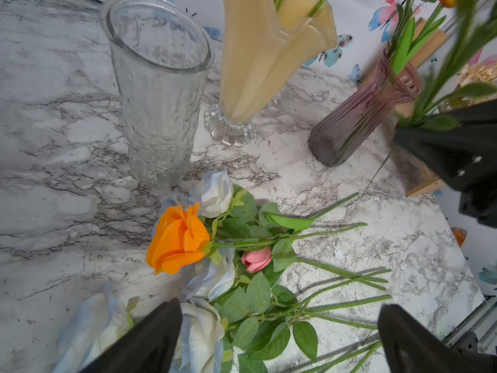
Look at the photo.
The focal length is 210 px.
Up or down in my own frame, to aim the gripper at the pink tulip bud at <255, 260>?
It's down in the gripper's frame.
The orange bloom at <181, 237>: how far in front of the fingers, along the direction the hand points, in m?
0.080 m or so.
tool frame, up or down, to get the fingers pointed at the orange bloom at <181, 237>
You'd move down.
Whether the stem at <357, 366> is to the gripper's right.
yes
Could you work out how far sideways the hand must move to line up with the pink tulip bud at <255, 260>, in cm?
From here, 2.8 cm to the left.
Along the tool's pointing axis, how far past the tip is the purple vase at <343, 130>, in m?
0.343 m forward.
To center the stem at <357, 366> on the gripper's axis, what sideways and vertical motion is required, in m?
Move 0.117 m to the right and 0.272 m down.
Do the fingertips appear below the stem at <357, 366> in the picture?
No.
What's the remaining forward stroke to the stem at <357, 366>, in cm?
Something like 11.2 cm.
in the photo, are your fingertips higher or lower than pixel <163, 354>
The fingertips are higher in the photo.
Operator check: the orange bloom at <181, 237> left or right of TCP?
Left!
